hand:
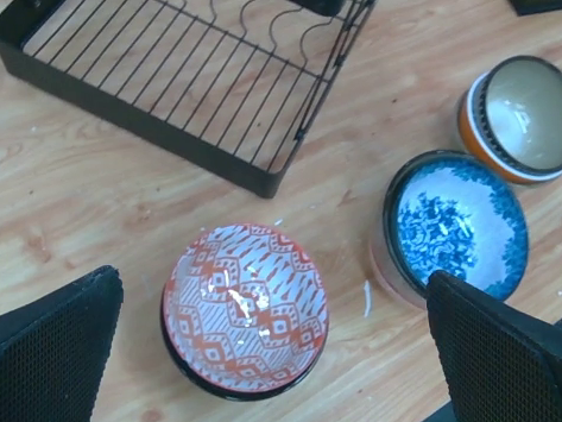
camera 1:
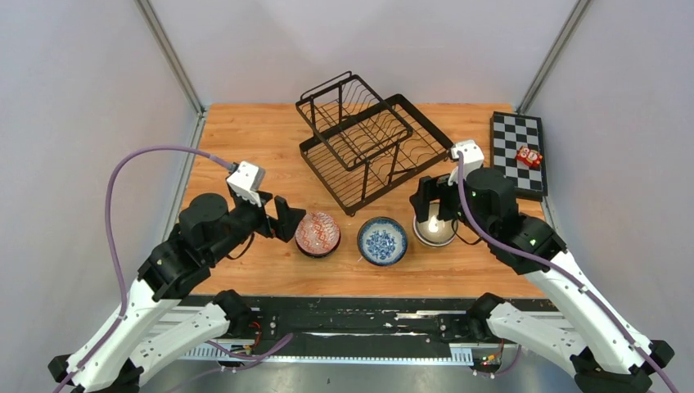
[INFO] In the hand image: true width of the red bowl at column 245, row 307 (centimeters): 11.9
